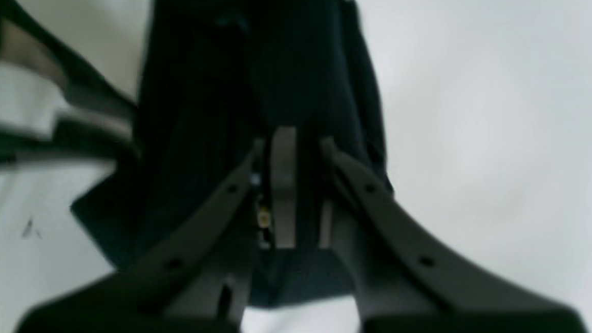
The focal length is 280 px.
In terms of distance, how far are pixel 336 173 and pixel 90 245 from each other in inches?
8.78

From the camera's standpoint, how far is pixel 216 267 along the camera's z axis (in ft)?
0.212

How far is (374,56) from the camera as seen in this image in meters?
0.247

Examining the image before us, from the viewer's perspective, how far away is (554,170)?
0.701 feet

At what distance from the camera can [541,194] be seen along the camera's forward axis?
0.688 ft

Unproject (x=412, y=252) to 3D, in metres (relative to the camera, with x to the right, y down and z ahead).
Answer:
(0.025, 0.018, 0.059)

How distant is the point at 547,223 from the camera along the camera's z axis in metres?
0.204

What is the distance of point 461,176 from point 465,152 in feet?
0.067

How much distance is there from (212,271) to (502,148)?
9.66 inches

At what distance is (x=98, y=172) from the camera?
0.710 ft

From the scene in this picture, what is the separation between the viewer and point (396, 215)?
0.071m

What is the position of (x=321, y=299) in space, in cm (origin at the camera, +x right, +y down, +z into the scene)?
(1.8, 9.5, 20.1)

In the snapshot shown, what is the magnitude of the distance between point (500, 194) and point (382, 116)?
0.108 meters

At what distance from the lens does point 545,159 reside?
0.216 m
